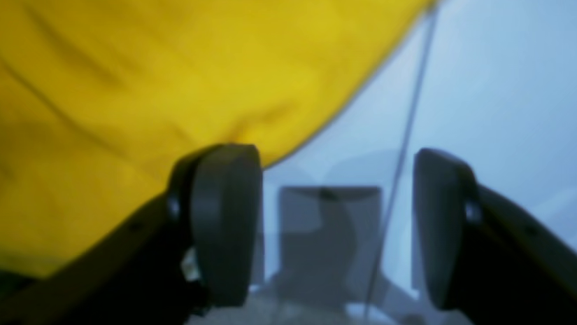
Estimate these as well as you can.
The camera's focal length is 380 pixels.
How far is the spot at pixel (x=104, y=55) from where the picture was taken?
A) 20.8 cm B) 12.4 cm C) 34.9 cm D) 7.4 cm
B) 12.4 cm
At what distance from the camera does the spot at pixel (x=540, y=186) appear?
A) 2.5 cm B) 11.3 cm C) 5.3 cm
B) 11.3 cm
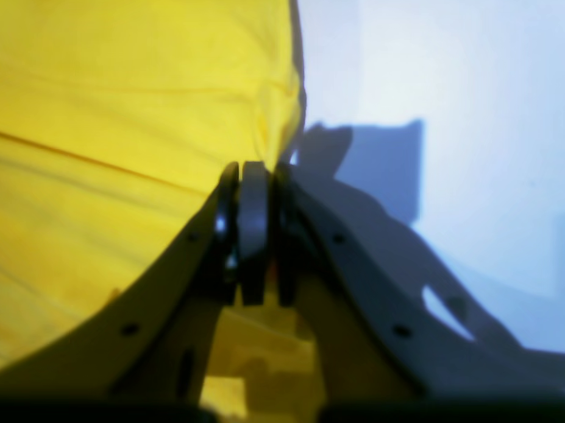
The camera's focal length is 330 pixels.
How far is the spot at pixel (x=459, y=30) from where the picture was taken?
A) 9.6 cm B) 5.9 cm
A) 9.6 cm
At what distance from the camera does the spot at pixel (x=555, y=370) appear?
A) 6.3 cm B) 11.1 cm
B) 11.1 cm
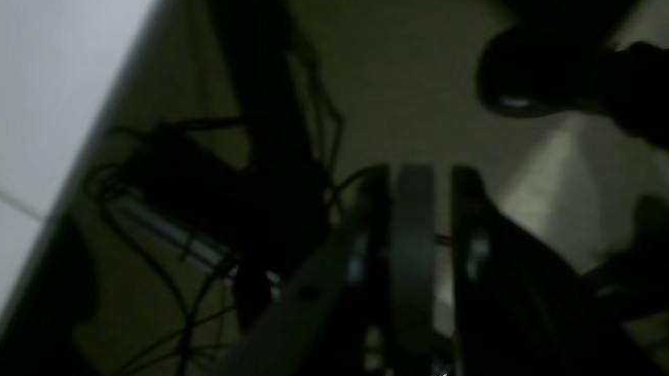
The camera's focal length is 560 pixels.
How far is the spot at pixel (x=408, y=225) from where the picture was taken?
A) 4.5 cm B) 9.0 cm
B) 9.0 cm
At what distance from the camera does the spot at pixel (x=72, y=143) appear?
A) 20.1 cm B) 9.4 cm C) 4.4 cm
A) 20.1 cm
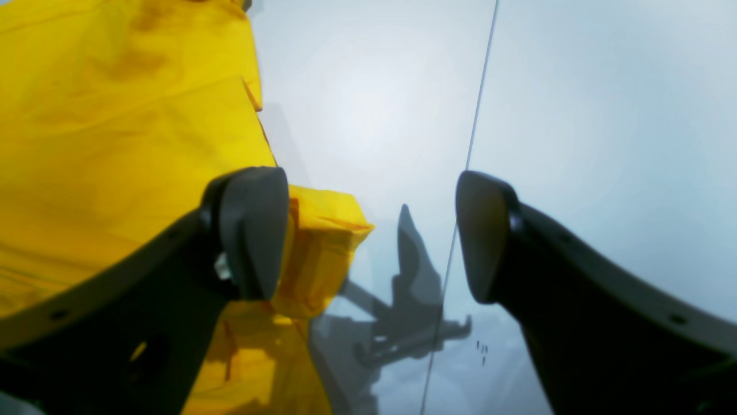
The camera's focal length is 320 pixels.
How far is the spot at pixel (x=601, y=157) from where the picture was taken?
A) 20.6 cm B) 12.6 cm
A) 20.6 cm
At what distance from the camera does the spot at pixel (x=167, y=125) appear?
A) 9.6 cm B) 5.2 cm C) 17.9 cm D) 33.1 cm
C) 17.9 cm
